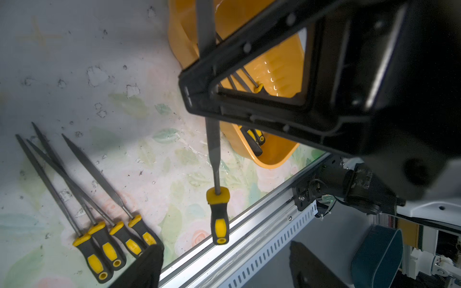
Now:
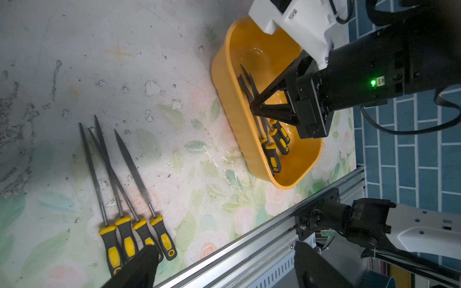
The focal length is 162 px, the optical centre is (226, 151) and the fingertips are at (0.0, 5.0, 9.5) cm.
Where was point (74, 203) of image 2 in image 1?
[38, 220]
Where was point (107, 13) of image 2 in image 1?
out of view
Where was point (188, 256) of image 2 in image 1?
[179, 246]
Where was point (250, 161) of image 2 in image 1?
[232, 141]
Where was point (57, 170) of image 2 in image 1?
[7, 191]
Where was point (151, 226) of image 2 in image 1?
[130, 227]
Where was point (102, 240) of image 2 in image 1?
[79, 250]
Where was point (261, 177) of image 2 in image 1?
[247, 157]
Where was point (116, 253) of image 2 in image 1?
[96, 260]
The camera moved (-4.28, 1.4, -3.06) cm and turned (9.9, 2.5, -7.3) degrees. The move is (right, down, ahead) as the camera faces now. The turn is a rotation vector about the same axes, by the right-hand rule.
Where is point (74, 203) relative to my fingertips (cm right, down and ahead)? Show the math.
Same point in image 1: (38, 220)
Lens distortion: small
Without the rotation = (38, 220) rotated by (-9.9, -2.5, 7.3) degrees = (-7, 232)
Parallax in x = -7 - 74 = -81 px
Pixels from centre = -7 - 226 = -233 px
Depth = (focal length × move right - pixels from centre × move ahead) / parallax = (162 × (-4.28) - (-233) × (-3.06)) / (-81) = (-693.36 - 712.98) / (-81) = -1406.34 / (-81) = 17.4 cm
Right of the camera ≈ -16.4 cm
Down from the camera ≈ 5.2 cm
Offset = (right, down, depth) - fingertips = (-16.4, 5.2, 17.4) - (0.0, 5.0, 9.5) = (-16.4, 0.2, 7.9) cm
Would closing now pinch that exact spot? no
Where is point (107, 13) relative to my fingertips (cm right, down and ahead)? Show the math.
Same point in image 1: out of view, so can't triangulate
Depth by eye ≈ 18.8 cm
Right of the camera ≈ -13.8 cm
Down from the camera ≈ -15.1 cm
Offset = (right, down, depth) - fingertips = (-13.8, -15.1, 18.8) - (0.0, 5.0, 9.5) = (-13.8, -20.1, 9.3) cm
Would closing now pinch that exact spot? no
